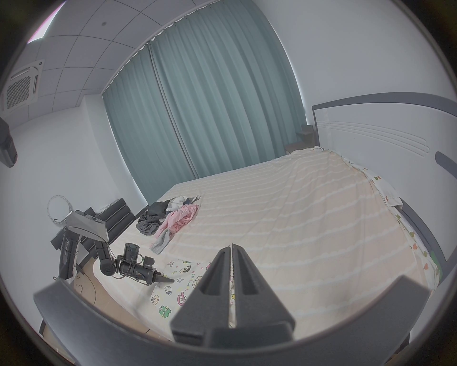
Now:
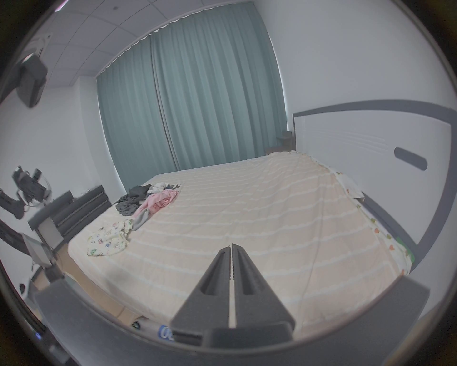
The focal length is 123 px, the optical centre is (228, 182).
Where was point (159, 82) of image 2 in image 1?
[164, 90]
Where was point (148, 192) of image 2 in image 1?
[167, 210]
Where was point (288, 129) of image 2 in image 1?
[308, 123]
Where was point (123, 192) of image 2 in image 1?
[145, 203]
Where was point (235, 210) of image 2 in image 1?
[263, 230]
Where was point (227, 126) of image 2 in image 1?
[242, 127]
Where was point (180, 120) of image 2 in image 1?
[192, 126]
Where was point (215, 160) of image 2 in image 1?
[233, 164]
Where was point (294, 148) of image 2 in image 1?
[317, 143]
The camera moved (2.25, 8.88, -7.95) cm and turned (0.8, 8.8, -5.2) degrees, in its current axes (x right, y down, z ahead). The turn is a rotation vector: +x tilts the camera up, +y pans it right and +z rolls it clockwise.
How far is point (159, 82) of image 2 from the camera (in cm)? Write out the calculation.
Match in image 1: (164, 90)
Lens distortion: too large to triangulate
Depth ~ 136.0 cm
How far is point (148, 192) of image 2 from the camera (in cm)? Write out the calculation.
Match in image 1: (167, 210)
Lens distortion: too large to triangulate
Depth ~ 79.8 cm
